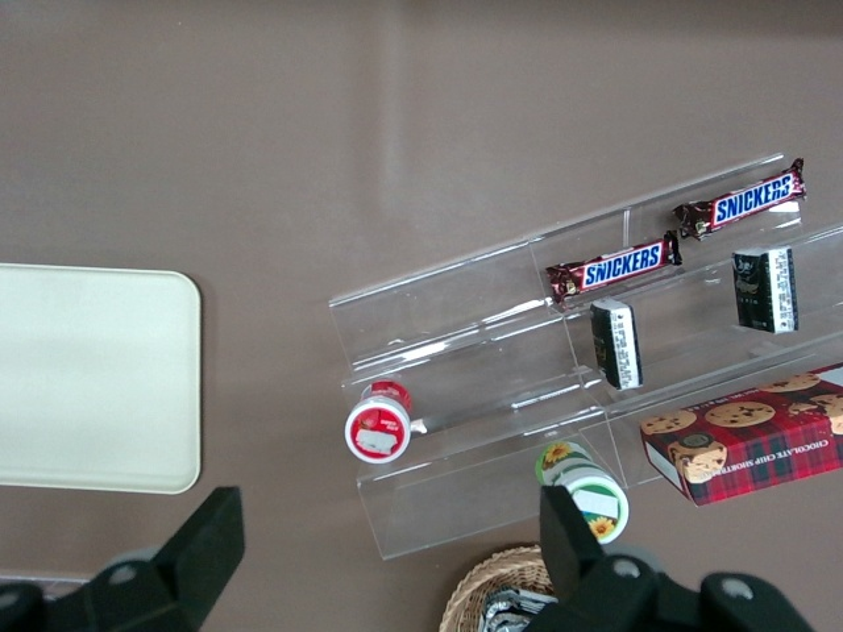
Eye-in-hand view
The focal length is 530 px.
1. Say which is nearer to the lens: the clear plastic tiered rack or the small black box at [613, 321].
The small black box, by the look of it.
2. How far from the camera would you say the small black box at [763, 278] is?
It's roughly 16.9 inches from the lens.
